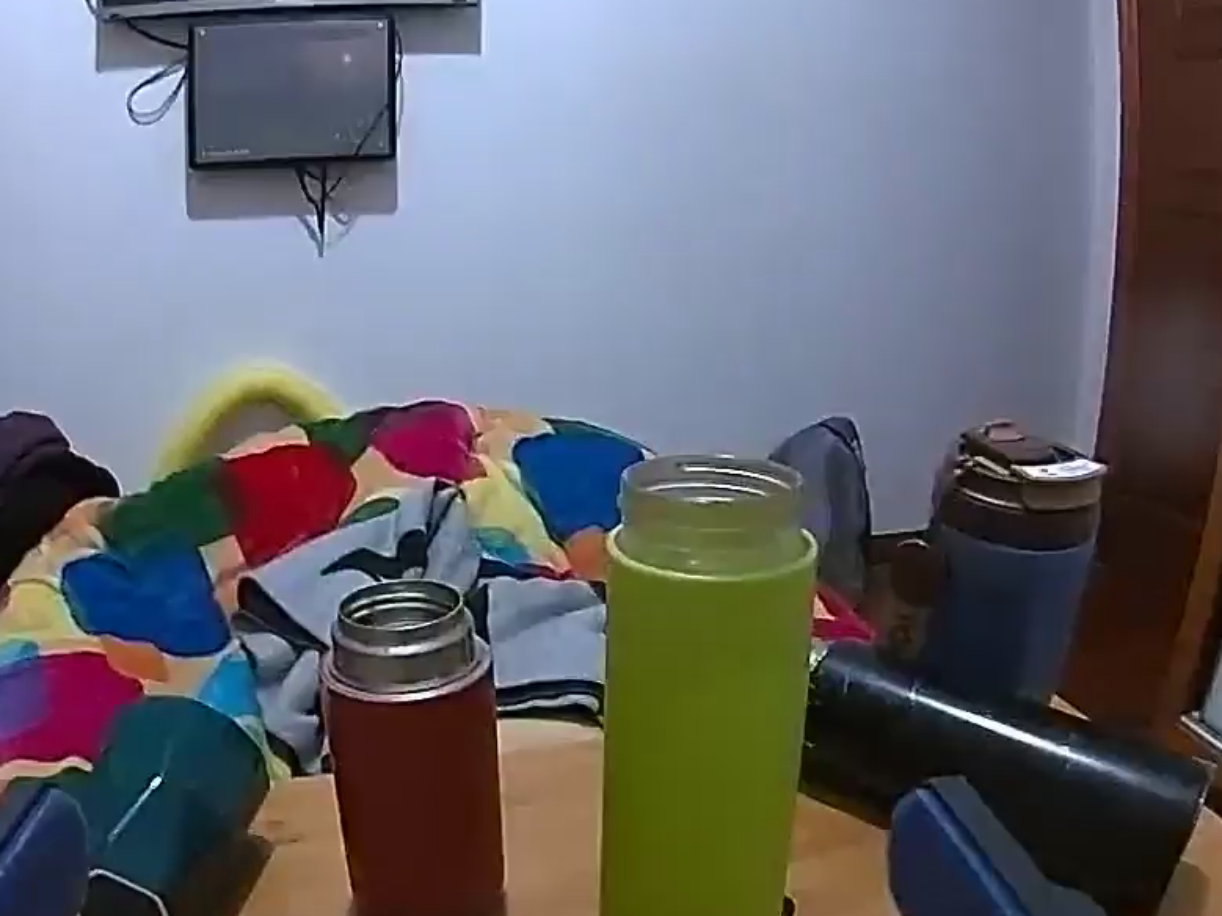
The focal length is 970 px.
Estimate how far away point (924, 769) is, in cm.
37.0
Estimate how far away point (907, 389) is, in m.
2.255
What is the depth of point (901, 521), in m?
2.371
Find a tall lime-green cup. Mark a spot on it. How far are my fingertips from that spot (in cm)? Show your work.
Where the fingertips would meet: pixel (488, 766), depth: about 13.1 cm
Tall lime-green cup: pixel (711, 551), depth: about 25.4 cm
Ahead = object depth - fingertip depth = 25.4 - 13.1 = 12.3 cm
Right of the fingertips: about 5.9 cm
Down from the fingertips: about -2.5 cm
Total distance = sqrt(ahead^2 + right^2 + down^2) = sqrt(12.3^2 + 5.9^2 + (-2.5)^2) = 13.9 cm
